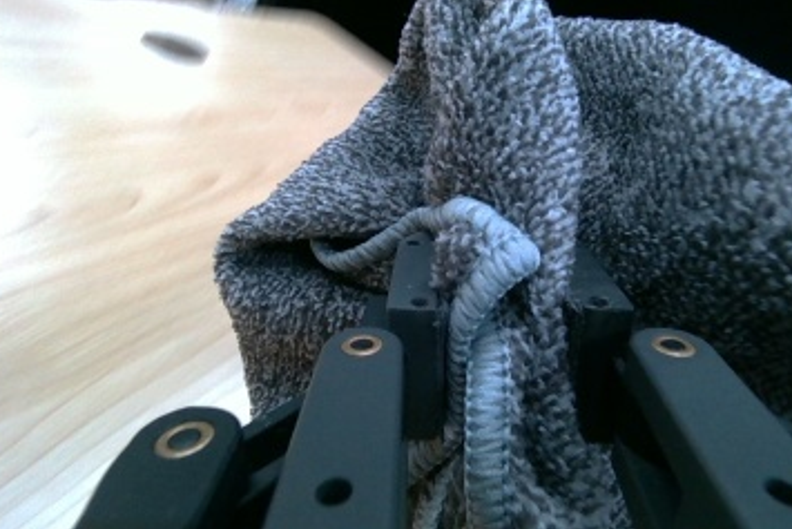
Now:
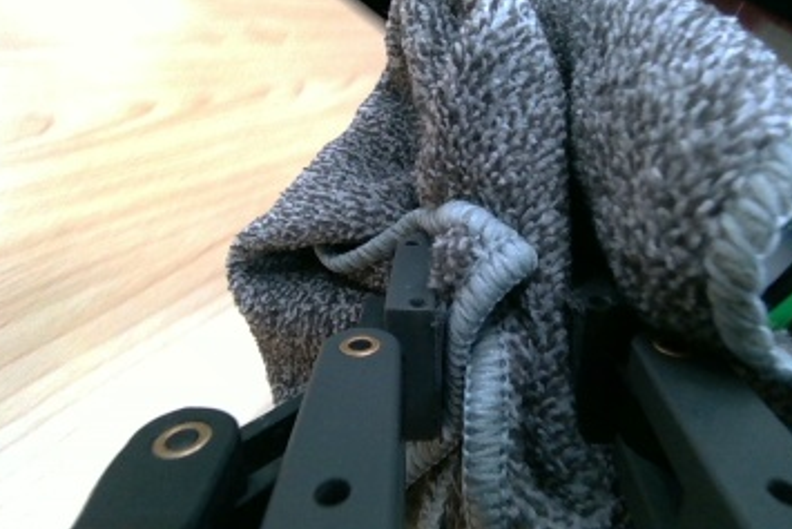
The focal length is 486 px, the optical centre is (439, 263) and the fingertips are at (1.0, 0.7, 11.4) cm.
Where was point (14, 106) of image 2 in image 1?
[109, 185]
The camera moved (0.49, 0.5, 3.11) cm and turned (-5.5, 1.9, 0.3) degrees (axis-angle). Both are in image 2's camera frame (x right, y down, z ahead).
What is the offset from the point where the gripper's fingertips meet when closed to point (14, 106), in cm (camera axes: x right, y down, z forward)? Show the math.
Same point in image 1: (109, 185)
Lens distortion: small
Corrected for the turn = (109, 185) rotated by (5.5, -1.9, -0.3) degrees = (77, 136)
Disparity in x = 77 − 14 = 63 px
Pixels from centre = 77 − 439 = -362 px
Depth = (focal length × move right − pixels from centre × move ahead) ÷ disparity = (486 × 0.49 − (-362) × 3.11) ÷ 63 = (238.14 − (-1125.82)) ÷ 63 = 1363.96 ÷ 63 = 21.7 cm
Right of the camera ≈ -19.2 cm
Down from the camera ≈ -7.1 cm
From the fingertips = (right, down, depth) − fingertips = (-19.2, -7.1, 21.7) − (1.0, 0.7, 11.4) = (-20.2, -7.8, 10.3) cm
Between the fingers? no
